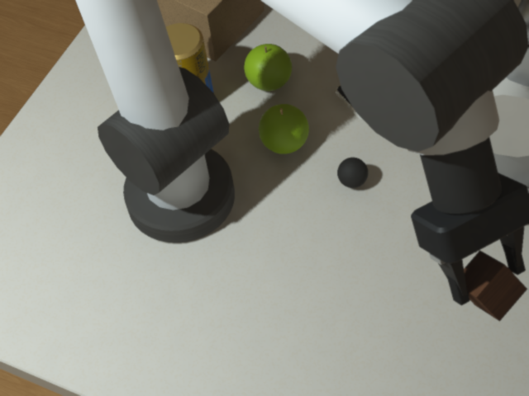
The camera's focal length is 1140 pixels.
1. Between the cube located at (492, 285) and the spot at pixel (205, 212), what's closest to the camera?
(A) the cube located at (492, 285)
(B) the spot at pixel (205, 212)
A
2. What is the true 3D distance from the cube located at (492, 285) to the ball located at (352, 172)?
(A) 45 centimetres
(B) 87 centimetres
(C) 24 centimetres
A
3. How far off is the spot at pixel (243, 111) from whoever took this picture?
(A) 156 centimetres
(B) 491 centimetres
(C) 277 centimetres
A
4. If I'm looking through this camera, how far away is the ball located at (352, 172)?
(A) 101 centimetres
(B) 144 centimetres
B
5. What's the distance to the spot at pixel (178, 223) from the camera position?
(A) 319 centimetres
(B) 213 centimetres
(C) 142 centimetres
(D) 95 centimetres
C
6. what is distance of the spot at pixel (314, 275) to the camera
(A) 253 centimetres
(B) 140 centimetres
B
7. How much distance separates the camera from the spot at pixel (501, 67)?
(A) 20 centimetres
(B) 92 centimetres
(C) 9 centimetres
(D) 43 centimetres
B
